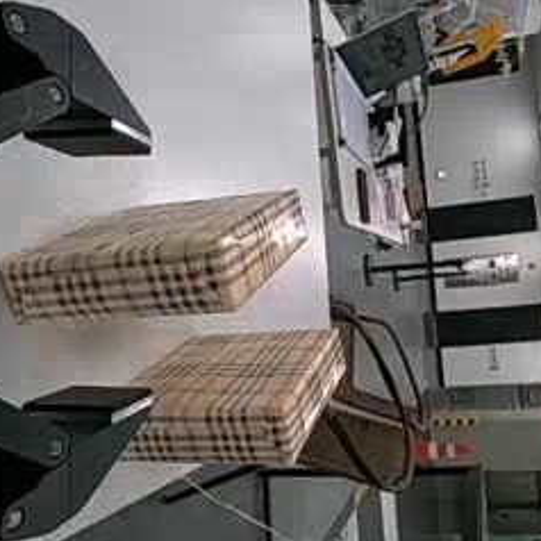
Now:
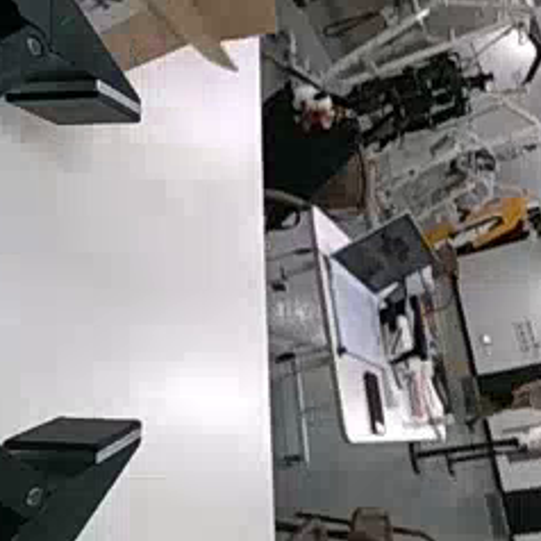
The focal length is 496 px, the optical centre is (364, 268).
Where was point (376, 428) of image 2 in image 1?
[364, 218]
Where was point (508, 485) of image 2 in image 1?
[441, 306]
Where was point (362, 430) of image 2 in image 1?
[355, 218]
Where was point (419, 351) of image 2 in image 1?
[402, 157]
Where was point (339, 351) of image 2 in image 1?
[340, 142]
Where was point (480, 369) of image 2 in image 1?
[431, 203]
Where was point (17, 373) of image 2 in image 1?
[181, 68]
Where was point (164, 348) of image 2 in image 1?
[256, 82]
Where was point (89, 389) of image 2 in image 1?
[219, 98]
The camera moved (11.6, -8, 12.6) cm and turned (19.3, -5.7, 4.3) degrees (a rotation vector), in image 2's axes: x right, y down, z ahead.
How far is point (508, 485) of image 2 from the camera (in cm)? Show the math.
In image 1: (441, 306)
Lens distortion: small
Without the rotation = (441, 306) rotated by (-19.3, 5.7, -4.3) degrees = (512, 480)
Parallax in y = 480 - 485 = -5 px, too small to triangulate
Depth by eye ≈ 891.8 cm
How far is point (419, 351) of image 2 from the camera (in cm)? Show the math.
In image 1: (402, 157)
Lens distortion: small
Without the rotation = (402, 157) rotated by (-19.3, 5.7, -4.3) degrees = (449, 321)
Parallax in x = 449 - 419 = 30 px
Pixels from centre = 449 - 364 = 85 px
Depth = (focal length * move right - pixels from centre * move ahead) / parallax = (496 * 11.6 - 85 * 12.6) / 30 = (5753.6 - 1071) / 30 = 4682.6 / 30 = 156.1 cm
